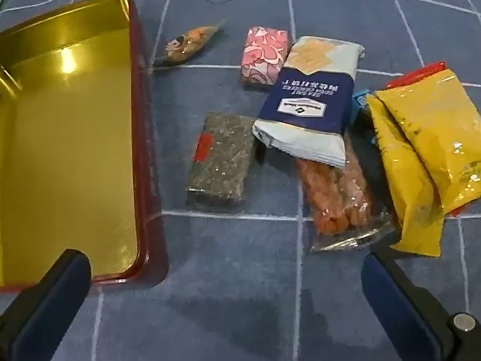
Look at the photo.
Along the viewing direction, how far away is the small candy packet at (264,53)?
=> around 24.0 cm
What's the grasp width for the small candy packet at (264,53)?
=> around 3.2 cm
